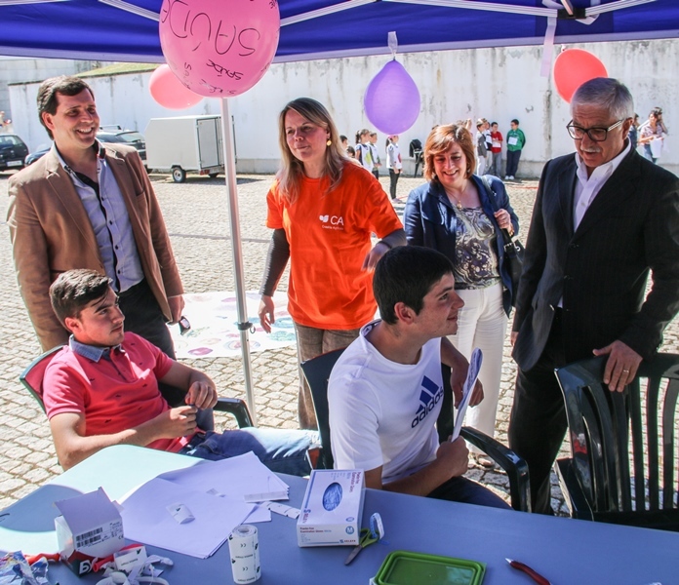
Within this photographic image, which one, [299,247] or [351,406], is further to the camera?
[299,247]

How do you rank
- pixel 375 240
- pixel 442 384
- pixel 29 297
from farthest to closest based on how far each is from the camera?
pixel 375 240 > pixel 29 297 > pixel 442 384

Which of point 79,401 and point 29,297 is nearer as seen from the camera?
point 79,401

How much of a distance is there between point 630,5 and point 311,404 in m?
2.48

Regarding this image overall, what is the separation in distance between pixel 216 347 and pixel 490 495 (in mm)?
3798

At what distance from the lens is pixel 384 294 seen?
213 cm

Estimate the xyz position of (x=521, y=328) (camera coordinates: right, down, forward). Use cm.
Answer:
(82, 16, 291)

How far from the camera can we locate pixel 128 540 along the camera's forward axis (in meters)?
1.72

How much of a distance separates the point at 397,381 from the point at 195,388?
0.94m

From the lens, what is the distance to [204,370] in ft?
16.7

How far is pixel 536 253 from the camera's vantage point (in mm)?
2869

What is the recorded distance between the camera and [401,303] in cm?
209

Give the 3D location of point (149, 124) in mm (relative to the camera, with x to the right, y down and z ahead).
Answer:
(-6167, -5470, 20938)

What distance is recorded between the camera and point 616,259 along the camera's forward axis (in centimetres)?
247

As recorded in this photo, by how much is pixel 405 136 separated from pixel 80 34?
18.1 metres

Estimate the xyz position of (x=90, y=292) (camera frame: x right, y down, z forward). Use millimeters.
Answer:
(-968, -2, 2502)

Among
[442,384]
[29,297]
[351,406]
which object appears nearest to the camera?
[351,406]

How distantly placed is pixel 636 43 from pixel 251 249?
12.6 m

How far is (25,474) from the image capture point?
3.68m

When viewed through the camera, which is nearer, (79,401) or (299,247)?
(79,401)

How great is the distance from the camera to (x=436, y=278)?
83.0 inches

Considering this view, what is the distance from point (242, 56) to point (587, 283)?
5.51 ft

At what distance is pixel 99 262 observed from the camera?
305 cm
